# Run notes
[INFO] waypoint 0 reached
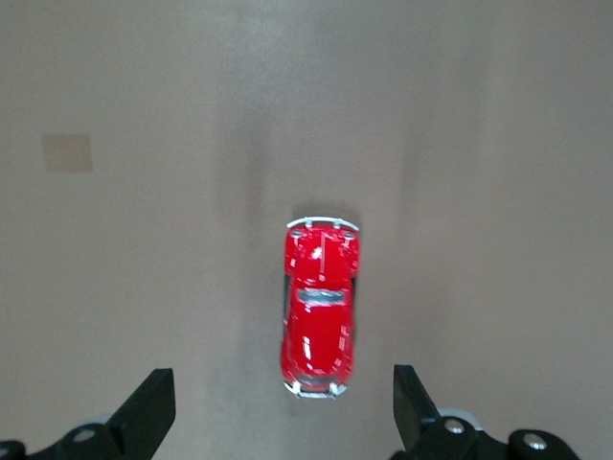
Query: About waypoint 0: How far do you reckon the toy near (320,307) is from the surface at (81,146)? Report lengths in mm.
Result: 176
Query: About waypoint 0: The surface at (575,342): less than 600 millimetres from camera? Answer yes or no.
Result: Yes.
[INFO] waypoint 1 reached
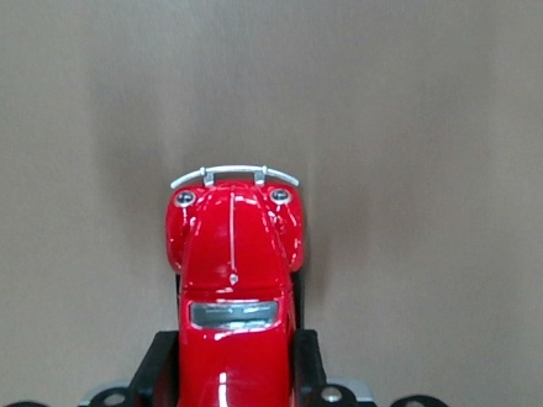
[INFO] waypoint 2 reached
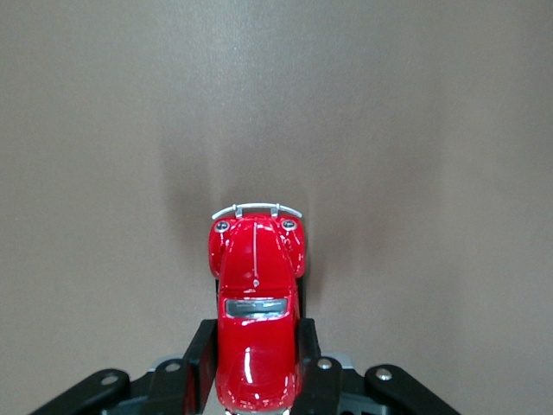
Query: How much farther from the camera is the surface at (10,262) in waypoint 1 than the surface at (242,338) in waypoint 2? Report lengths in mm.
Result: 38
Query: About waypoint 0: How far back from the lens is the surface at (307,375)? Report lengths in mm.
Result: 221
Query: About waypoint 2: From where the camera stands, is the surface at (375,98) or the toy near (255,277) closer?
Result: toy near (255,277)
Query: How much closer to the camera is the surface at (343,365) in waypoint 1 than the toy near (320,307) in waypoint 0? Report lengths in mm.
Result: 30
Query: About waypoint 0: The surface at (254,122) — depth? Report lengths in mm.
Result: 226
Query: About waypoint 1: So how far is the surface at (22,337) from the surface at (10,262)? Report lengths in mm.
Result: 29
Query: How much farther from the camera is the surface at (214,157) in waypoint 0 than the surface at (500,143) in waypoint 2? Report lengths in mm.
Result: 66
